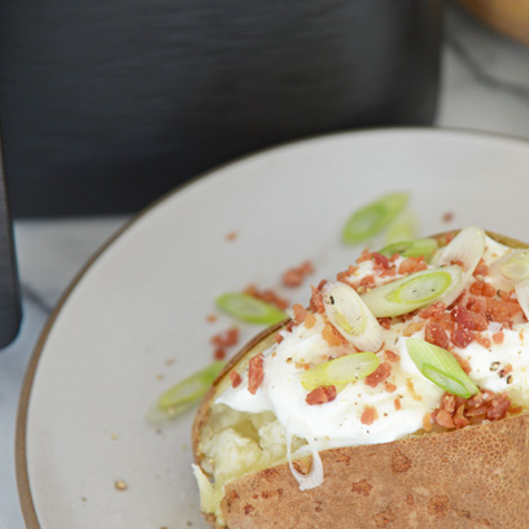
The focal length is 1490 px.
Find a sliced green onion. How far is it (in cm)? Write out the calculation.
Pixel: (412, 291)
Opposite edges: (368, 306), (463, 274)
Apparent size = sqrt((463 - 368)^2 + (306 - 274)^2) = 100 px
Actual size ≈ 2.5 cm
Depth = focal length * actual size / apparent size = 1490 * 2.5 / 100 = 37.2 cm
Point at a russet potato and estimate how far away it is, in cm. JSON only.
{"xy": [433, 495], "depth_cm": 35.5}
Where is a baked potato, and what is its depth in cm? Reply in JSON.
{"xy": [425, 423], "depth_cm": 35.4}
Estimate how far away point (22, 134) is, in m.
0.42
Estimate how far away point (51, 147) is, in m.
0.43
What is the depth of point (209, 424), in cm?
37.4
